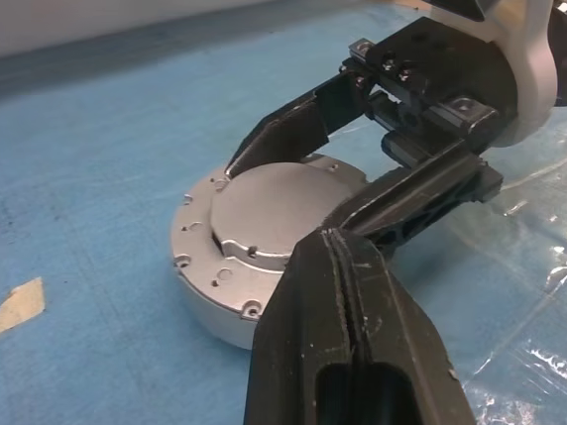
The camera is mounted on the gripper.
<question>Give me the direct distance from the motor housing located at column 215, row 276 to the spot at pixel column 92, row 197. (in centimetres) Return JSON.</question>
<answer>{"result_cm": 16.0}</answer>
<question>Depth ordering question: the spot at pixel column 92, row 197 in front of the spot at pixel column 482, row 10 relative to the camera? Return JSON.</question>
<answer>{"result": false}</answer>
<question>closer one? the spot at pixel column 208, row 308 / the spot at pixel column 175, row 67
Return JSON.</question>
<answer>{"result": "spot at pixel column 208, row 308"}</answer>
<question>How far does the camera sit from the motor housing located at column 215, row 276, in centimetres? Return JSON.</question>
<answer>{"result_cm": 14.2}</answer>
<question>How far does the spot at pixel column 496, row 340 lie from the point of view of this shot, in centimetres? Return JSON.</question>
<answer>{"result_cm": 16.6}</answer>
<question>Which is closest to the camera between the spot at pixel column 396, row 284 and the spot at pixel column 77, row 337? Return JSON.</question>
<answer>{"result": "spot at pixel column 396, row 284"}</answer>
